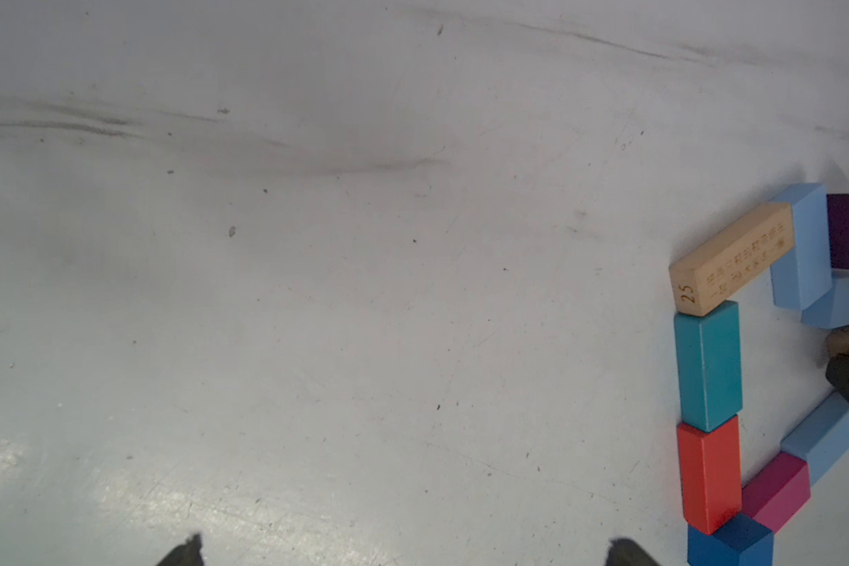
- the light blue block at 801,270 distance from lens: 25.8 centimeters
- the red block at 709,452 measured width: 3.4 centimeters
- Distance (the red block at 709,452, the light blue block at 801,270): 10.8 centimeters
